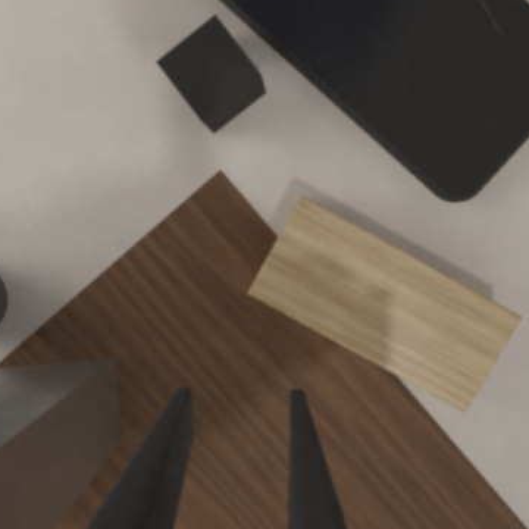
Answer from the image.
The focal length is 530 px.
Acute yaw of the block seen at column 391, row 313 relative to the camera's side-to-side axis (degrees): 29°
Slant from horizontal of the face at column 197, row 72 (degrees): 0°
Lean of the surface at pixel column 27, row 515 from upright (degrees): 0°
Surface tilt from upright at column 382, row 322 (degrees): 90°
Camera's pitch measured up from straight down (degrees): 6°
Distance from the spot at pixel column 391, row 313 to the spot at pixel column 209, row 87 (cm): 9.7 centimetres
